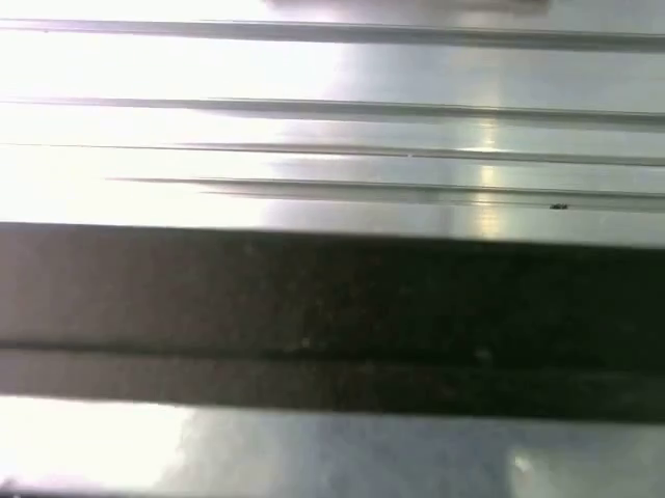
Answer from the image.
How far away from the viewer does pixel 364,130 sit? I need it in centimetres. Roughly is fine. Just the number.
20
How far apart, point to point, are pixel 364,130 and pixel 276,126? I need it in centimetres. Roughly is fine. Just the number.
4
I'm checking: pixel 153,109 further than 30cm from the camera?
No
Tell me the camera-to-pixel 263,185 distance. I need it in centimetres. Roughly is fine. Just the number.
20
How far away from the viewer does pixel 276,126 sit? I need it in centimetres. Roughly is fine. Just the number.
20
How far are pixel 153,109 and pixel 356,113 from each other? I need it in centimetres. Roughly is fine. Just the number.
10
